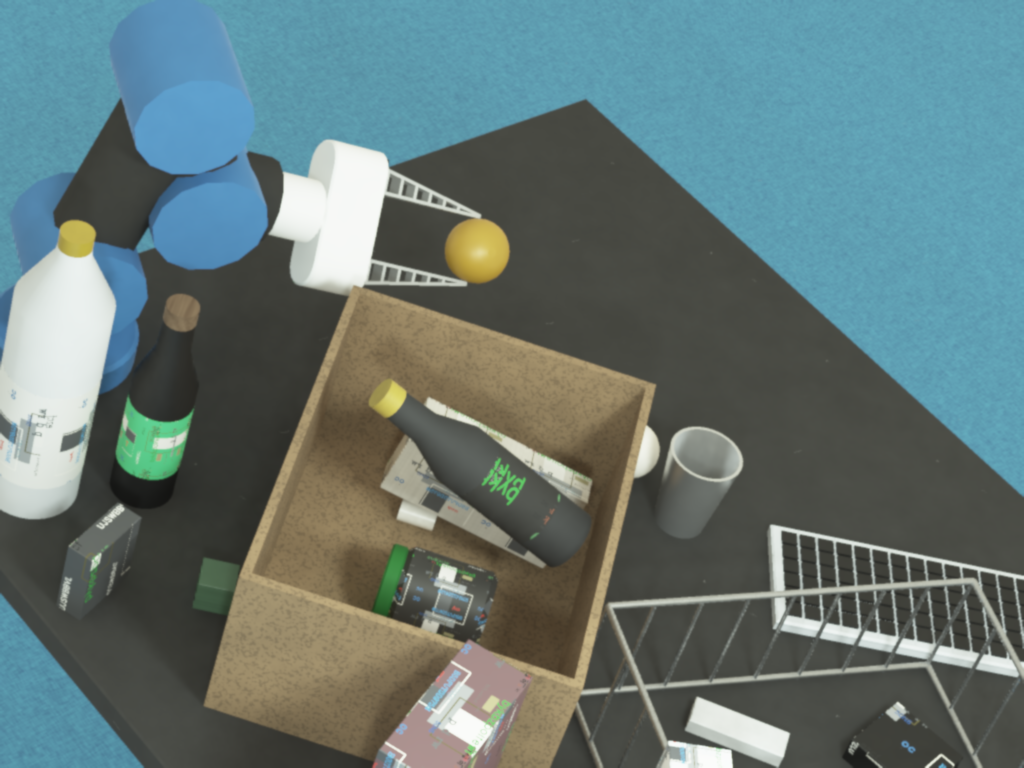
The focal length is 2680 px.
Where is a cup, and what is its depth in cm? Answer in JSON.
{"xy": [695, 480], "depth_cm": 256.8}
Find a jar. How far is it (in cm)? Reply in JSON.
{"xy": [435, 593], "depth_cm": 240.1}
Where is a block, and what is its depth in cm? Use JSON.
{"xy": [737, 732], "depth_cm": 244.7}
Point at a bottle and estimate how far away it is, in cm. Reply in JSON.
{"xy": [52, 375], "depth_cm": 231.7}
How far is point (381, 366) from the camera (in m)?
2.57
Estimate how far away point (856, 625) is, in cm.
258.5
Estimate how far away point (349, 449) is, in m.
2.60
